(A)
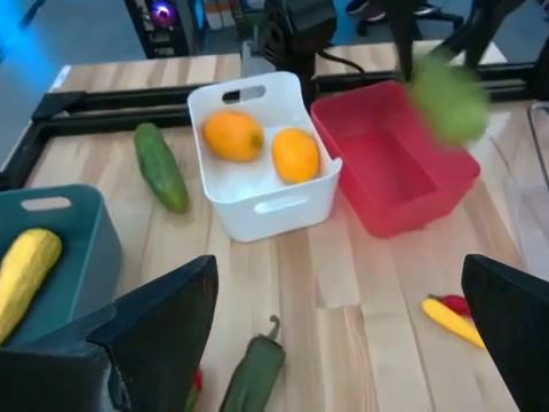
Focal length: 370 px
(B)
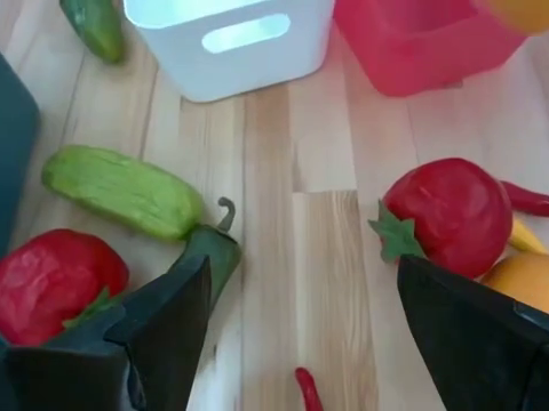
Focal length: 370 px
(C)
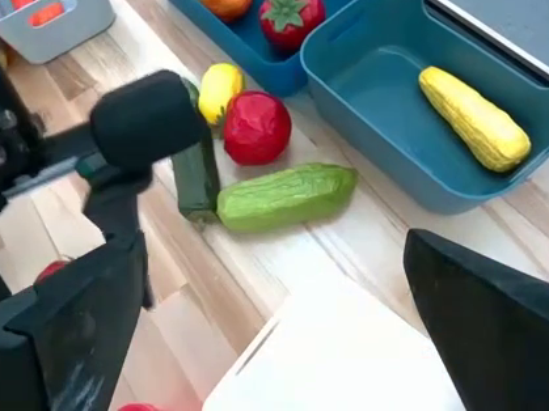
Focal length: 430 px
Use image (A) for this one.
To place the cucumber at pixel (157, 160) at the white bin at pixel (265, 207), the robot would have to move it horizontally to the right in the image.
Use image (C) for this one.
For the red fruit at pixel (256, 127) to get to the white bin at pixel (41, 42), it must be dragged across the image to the left.
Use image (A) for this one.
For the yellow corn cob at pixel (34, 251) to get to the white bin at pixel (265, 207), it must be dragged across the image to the right.
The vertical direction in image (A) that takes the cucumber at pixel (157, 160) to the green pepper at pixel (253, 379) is down.
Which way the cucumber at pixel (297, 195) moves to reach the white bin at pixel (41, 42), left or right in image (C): left.
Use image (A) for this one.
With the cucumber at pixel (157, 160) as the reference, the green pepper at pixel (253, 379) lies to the right in the picture.
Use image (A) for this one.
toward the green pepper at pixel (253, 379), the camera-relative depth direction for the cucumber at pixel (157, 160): closer
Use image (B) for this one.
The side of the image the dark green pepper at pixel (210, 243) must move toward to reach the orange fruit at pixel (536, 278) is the right.
